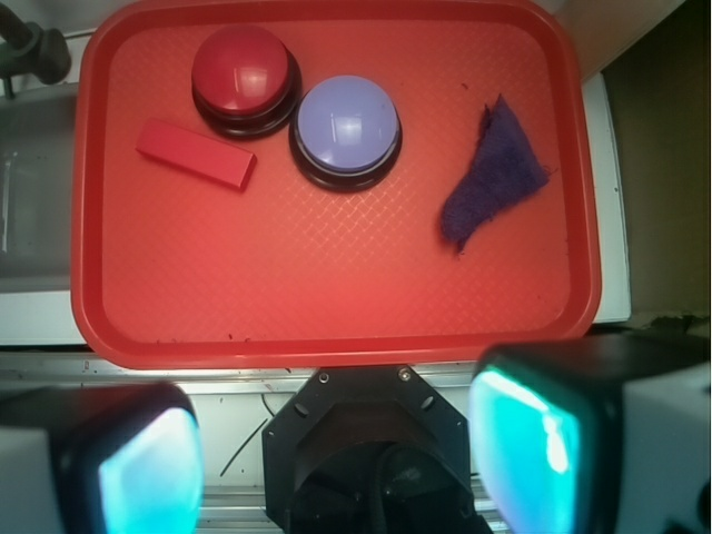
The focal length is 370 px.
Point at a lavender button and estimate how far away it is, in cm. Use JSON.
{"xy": [346, 127], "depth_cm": 26.2}
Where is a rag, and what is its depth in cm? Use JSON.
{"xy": [493, 171], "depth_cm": 28.1}
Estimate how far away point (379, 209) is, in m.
0.29
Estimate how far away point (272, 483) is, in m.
0.26
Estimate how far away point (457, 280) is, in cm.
29.1
